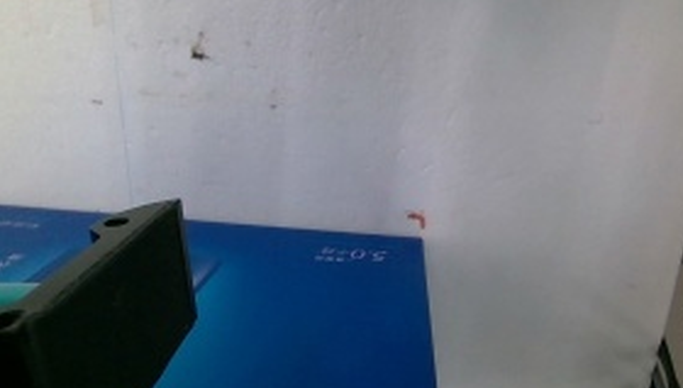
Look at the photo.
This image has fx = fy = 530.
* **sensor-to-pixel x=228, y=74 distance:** 10 inches
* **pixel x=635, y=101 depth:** 10 inches
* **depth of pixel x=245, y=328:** 7 inches
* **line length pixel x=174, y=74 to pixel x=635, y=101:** 9 inches
